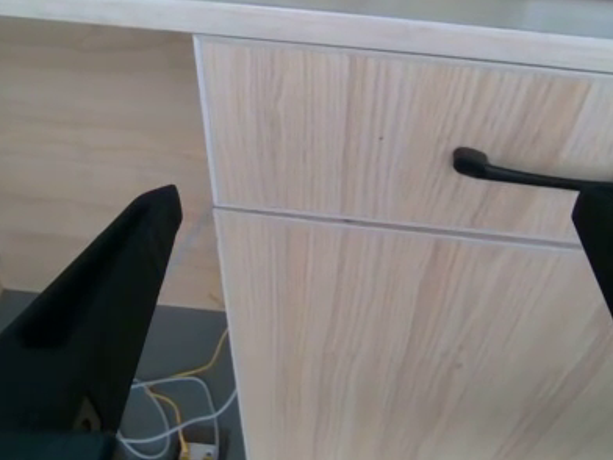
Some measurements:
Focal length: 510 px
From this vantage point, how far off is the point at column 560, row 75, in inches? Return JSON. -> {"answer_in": 10.4}
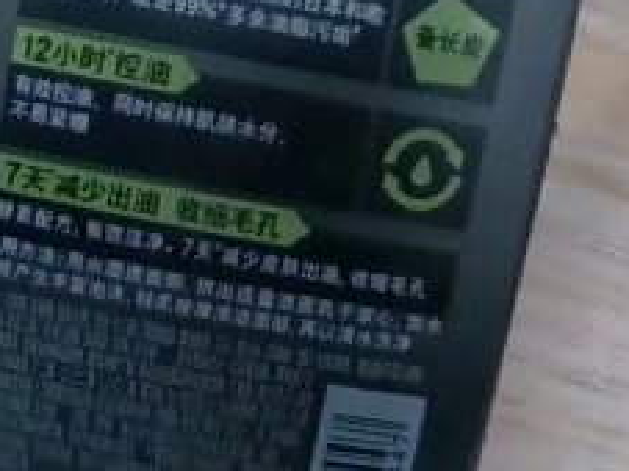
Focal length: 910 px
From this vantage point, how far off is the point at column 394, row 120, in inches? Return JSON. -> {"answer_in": 3.2}
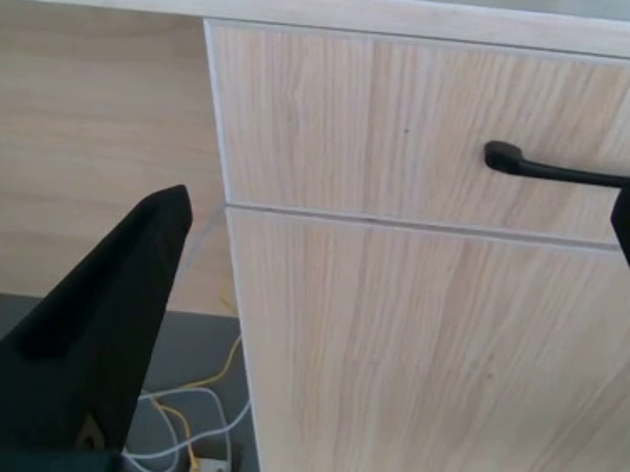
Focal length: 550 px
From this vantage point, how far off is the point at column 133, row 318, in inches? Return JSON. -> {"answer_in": 4.0}
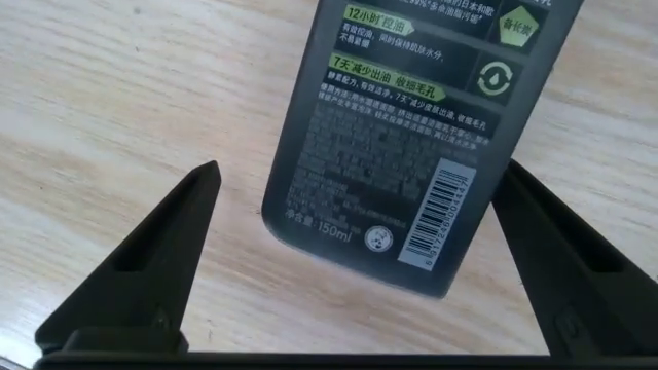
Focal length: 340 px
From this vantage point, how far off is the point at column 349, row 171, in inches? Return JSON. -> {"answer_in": 3.9}
